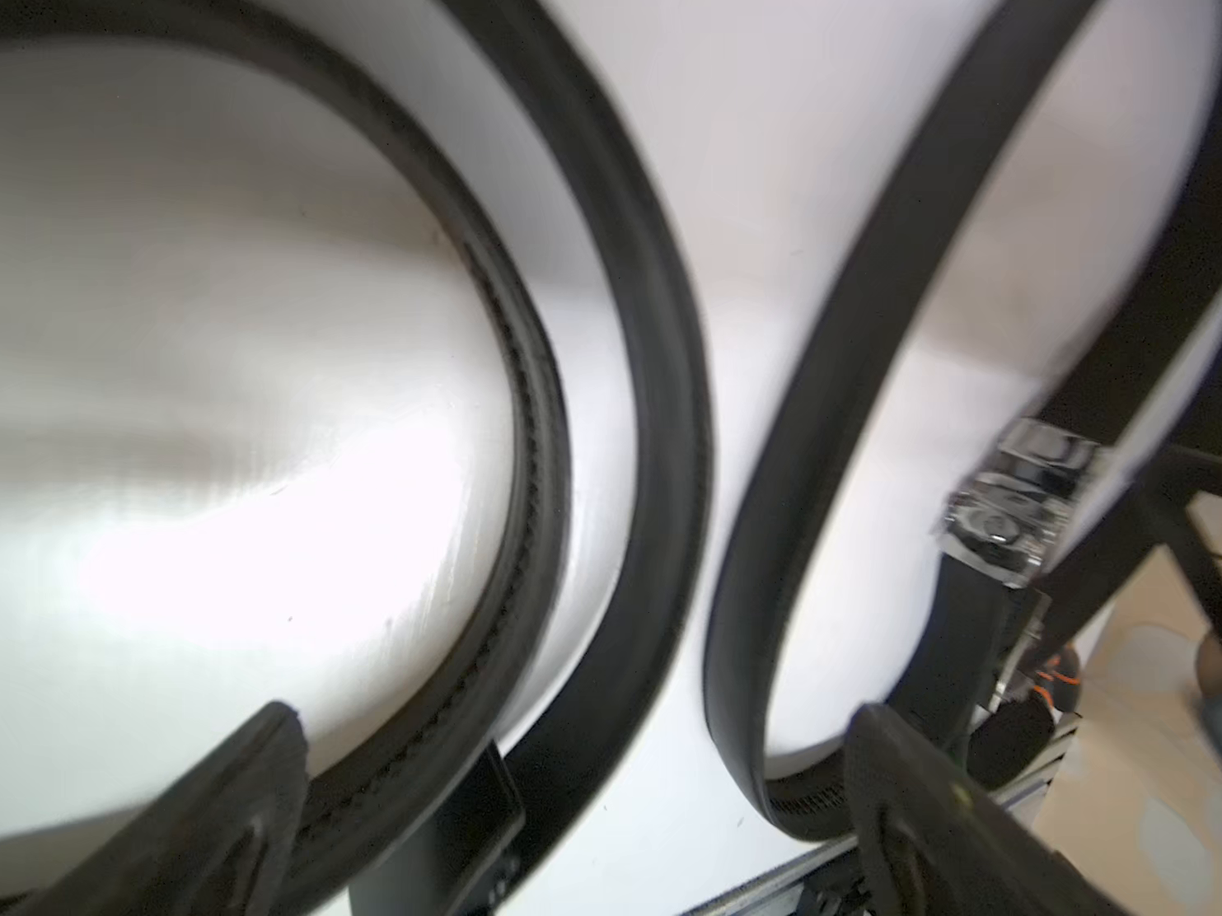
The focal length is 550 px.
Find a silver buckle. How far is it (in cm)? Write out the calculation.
Location: (1010, 506)
Edge pixels: (976, 568), (1055, 427)
Size in pixels = √((1055 - 976)² + (568 - 427)²) = 162 px
True size ≈ 8.0 cm
Distance = focal length · true size / size in pixels = 550 · 8.0 / 162 = 27.2 cm
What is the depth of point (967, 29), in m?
0.186
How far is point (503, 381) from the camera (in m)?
0.149
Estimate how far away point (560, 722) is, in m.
0.188
